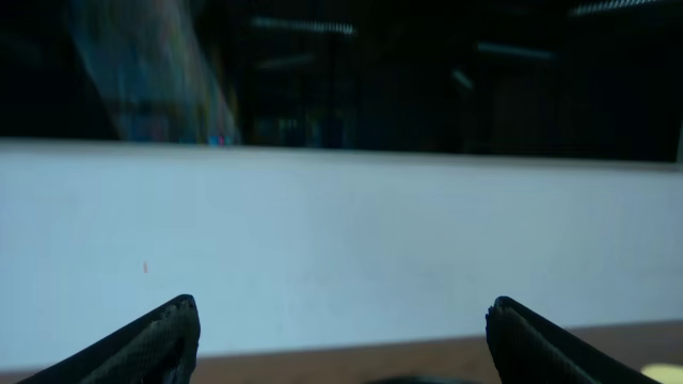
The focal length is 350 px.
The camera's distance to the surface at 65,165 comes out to 0.547 metres.
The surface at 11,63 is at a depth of 0.550 metres.
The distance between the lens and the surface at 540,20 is 0.733 metres.
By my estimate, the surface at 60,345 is 0.574 metres from the camera.
